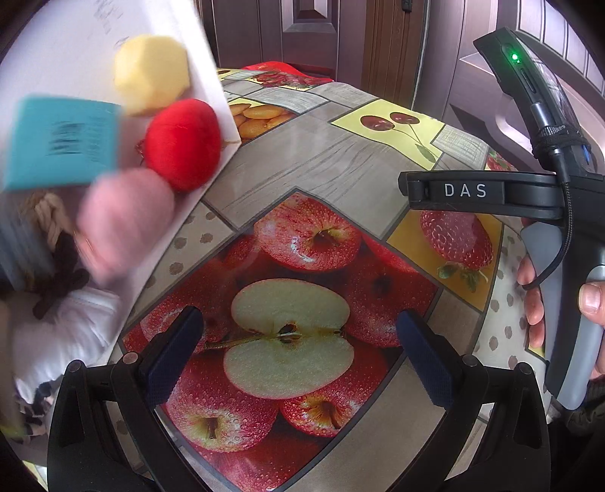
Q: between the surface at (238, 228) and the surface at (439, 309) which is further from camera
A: surface at (238, 228)
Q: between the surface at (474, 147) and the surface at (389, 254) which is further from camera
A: surface at (474, 147)
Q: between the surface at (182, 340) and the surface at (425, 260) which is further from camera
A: surface at (425, 260)
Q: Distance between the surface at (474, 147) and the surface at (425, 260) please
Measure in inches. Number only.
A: 7.7
